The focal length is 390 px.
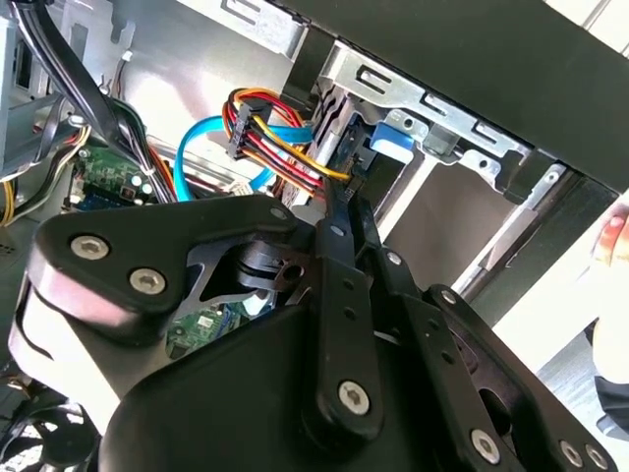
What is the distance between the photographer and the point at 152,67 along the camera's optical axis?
282 millimetres

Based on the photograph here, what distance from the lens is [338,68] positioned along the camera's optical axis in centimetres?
12.7

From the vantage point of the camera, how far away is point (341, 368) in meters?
0.069

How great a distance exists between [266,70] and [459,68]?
19.2cm

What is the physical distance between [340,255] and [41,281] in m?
0.068

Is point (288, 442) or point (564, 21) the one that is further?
point (564, 21)

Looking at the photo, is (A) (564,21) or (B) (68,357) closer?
(B) (68,357)

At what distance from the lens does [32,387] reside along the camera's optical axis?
1.159 ft

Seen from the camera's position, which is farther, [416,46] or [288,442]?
[416,46]

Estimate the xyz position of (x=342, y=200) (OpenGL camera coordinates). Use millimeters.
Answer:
(11, 12, -141)

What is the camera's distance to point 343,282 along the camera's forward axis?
3.69 inches

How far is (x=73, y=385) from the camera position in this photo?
0.072 metres

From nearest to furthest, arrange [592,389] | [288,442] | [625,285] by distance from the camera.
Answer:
1. [288,442]
2. [625,285]
3. [592,389]

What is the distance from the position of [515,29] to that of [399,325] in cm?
9.8

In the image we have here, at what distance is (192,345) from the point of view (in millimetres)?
402

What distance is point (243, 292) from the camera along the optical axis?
4.51 inches

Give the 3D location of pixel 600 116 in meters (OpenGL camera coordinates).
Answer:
(0.099, 0.040, -0.132)

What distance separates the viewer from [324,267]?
95mm

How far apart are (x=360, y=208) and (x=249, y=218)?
0.053 meters

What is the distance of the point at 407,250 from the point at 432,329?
0.190m

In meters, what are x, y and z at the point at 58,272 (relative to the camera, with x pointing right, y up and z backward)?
(-0.043, -0.007, -0.065)

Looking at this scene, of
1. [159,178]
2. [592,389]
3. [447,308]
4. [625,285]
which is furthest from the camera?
[592,389]

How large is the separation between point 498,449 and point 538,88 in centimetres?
11.3
